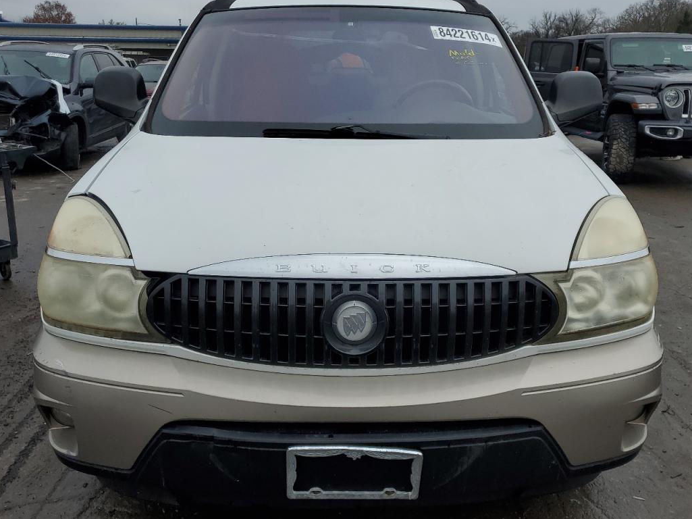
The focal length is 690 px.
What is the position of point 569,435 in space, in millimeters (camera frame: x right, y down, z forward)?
(592, 466, 1813)

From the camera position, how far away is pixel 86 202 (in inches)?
81.9

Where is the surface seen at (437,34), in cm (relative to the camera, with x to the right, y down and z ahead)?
(41, -101, 310)

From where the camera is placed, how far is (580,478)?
1.90 meters

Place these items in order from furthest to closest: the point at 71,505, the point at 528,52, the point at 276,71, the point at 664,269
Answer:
the point at 528,52 > the point at 664,269 > the point at 276,71 > the point at 71,505

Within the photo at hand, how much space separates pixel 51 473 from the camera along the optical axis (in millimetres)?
2594

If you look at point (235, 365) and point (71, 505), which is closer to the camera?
point (235, 365)

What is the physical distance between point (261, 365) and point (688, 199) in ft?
25.8

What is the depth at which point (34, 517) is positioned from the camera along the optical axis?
2328 millimetres

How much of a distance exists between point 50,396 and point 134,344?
287 millimetres

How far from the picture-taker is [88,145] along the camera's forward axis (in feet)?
33.3

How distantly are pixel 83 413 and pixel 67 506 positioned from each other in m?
0.76

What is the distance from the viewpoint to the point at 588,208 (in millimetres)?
2048

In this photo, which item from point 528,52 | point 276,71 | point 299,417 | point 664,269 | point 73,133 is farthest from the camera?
point 528,52

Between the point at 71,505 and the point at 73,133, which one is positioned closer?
the point at 71,505

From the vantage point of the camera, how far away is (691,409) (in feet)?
10.3

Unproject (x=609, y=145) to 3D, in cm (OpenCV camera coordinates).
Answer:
(339, -146, 882)

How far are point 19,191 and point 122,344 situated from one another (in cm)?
744

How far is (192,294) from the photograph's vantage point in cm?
179

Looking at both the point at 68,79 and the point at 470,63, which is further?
the point at 68,79

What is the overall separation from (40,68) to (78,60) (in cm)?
55

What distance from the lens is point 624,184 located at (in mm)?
9138

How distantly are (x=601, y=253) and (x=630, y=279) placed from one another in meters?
0.11
